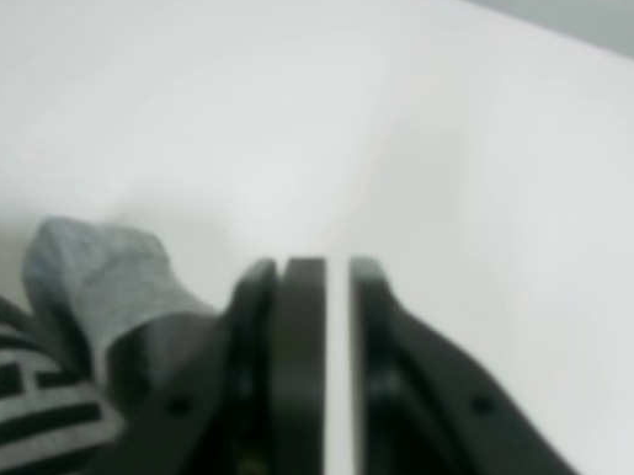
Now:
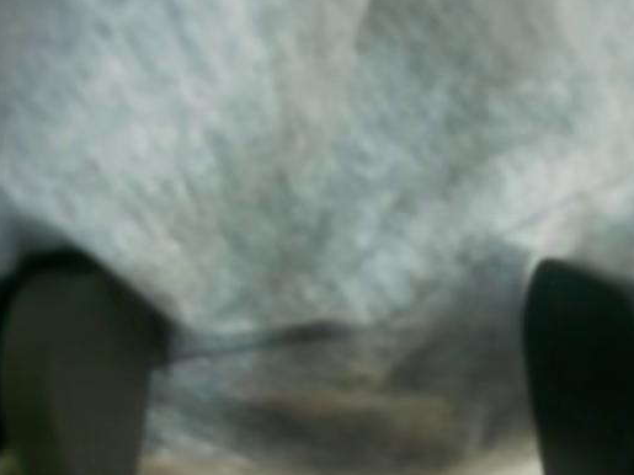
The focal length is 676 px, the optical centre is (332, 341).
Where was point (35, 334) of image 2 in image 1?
moved
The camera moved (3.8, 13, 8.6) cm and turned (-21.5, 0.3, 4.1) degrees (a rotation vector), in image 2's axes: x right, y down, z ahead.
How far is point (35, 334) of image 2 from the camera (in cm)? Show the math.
Match in image 1: it moved, so can't triangulate
Depth ≈ 7.6 cm
